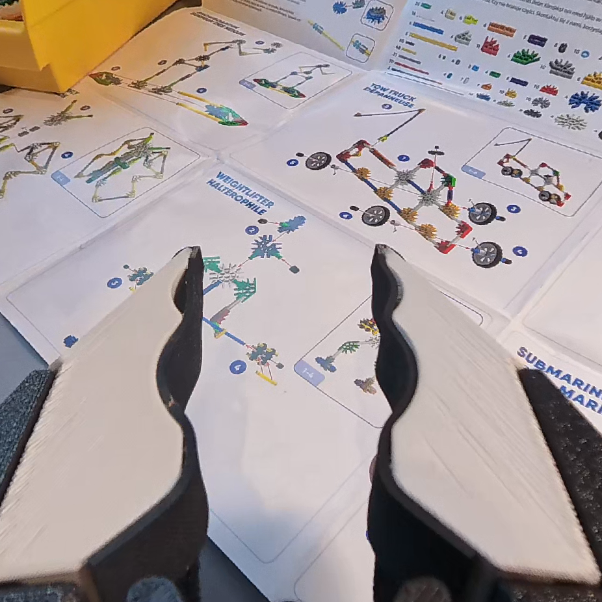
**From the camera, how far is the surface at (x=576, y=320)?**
222 mm

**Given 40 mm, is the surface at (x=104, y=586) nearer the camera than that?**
no

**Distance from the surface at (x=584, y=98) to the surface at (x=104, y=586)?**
352 mm

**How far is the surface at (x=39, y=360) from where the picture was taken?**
220 mm

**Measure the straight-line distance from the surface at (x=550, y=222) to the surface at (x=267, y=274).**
144 mm

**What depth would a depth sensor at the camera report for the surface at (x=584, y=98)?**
314 mm

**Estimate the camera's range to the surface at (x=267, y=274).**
248 mm

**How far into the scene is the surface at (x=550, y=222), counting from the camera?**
264 mm

